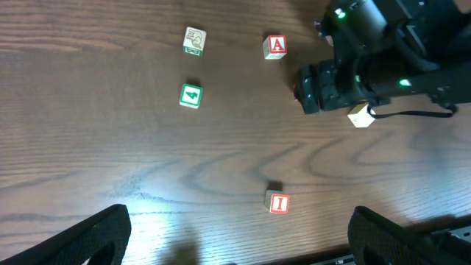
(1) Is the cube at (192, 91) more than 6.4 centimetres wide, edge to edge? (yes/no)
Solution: no
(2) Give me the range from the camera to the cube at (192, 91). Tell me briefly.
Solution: The range from the camera to the cube at (192, 91) is 35.9 centimetres.
